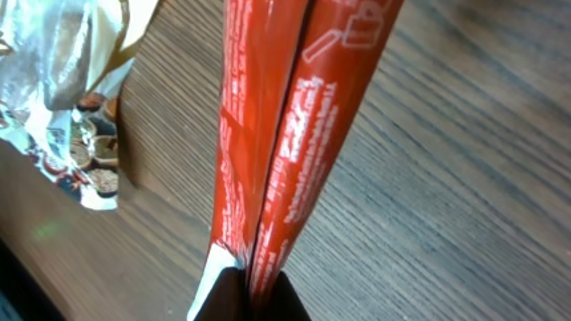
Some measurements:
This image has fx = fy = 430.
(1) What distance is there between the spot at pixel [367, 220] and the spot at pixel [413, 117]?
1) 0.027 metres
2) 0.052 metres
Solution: 2)
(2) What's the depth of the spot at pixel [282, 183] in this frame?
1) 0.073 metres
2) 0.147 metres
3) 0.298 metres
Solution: 1)
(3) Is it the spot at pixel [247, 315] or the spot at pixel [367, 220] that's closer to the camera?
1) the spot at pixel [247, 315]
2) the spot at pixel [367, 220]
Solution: 1)
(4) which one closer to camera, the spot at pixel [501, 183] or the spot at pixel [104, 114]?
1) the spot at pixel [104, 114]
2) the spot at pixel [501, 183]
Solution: 2)
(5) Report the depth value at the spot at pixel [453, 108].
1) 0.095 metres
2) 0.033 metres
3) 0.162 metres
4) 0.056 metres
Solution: 3)
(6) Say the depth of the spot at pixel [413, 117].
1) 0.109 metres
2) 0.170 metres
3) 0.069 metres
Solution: 2)
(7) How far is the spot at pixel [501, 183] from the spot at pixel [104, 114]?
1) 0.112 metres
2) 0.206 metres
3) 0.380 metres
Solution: 2)
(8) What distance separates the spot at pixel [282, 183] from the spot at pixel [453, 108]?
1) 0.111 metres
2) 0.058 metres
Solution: 1)
